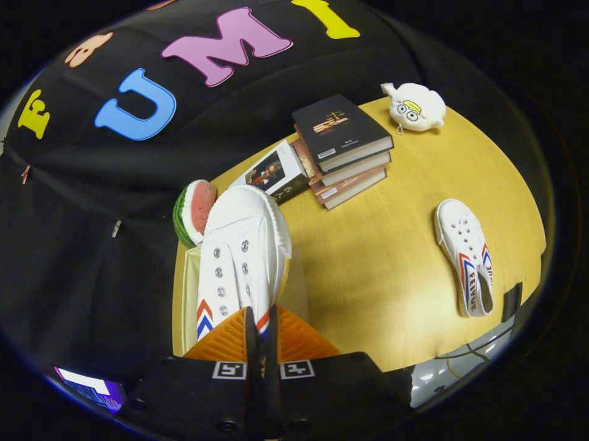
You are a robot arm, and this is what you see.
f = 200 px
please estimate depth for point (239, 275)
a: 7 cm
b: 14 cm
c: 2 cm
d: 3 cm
b
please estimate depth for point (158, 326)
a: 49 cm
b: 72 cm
b
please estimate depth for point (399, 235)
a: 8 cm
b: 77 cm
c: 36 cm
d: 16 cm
c
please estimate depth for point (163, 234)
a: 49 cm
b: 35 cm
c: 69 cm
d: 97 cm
d
